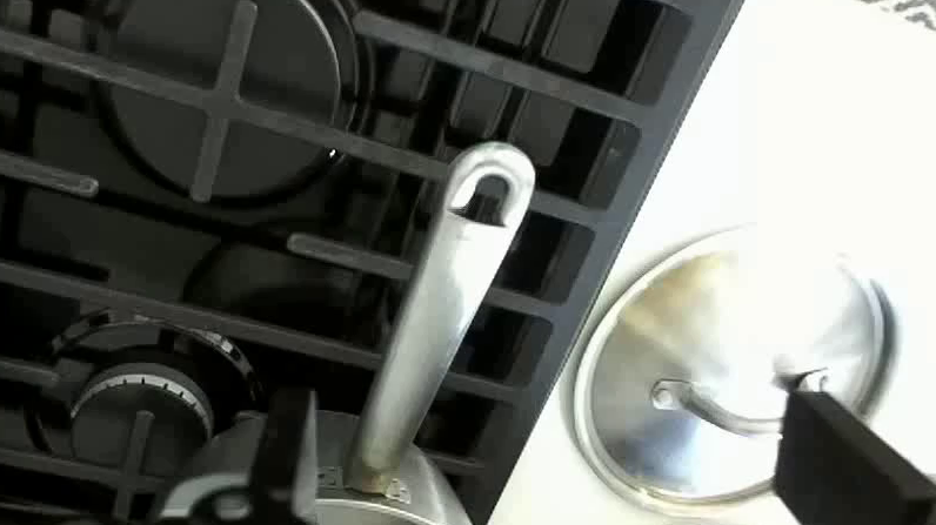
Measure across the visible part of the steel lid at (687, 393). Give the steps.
True span ≈ 17.5 cm
Edges: (593, 465), (853, 269)
Span in the image = sqrt((853 - 593)^2 + (465 - 269)^2) = 326 px
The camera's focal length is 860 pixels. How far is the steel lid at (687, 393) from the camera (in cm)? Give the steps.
Depth = focal length * true span / span in the image = 860 * 17.5 / 326 = 46.2 cm
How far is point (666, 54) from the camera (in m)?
0.377
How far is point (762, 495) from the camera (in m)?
0.519
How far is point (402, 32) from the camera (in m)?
0.356
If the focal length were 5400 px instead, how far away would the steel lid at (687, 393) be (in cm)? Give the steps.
Depth = focal length * true span / span in the image = 5400 * 17.5 / 326 = 289.9 cm
